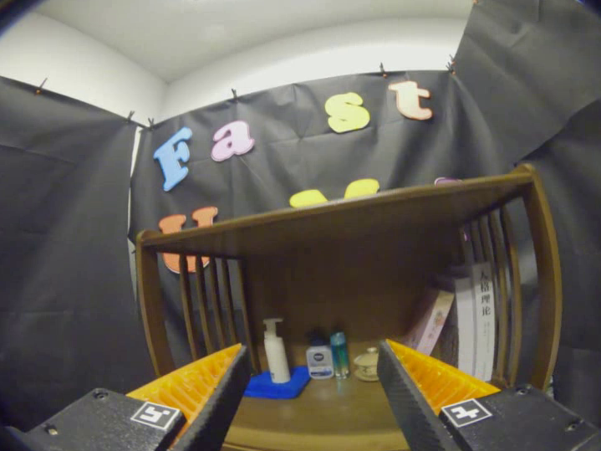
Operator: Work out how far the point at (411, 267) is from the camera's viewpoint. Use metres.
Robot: approx. 0.555 m
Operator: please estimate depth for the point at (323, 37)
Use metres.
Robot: approx. 1.524 m
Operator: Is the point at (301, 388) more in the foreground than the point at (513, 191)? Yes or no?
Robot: no
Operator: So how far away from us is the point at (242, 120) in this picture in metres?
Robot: approx. 1.108 m
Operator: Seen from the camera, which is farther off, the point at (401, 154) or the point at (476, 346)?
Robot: the point at (401, 154)
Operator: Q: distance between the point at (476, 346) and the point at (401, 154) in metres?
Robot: approx. 0.761 m
